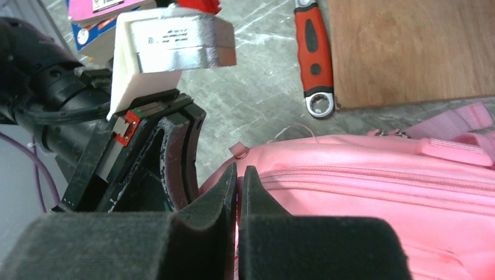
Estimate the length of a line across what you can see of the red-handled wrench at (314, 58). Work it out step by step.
True span ≈ 3.7 cm
Edge pixels: (298, 60), (331, 57)
Apparent span = √((331 − 298)² + (60 − 57)²) = 33 px
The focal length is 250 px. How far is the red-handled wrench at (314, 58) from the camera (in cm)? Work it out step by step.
Depth = focal length × true span / apparent span = 250 × 3.7 / 33 = 28.0 cm
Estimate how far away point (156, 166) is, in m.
0.157
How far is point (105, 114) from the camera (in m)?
0.150
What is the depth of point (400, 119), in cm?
27.1
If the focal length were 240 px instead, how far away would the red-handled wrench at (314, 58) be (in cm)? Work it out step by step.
Depth = focal length × true span / apparent span = 240 × 3.7 / 33 = 26.9 cm
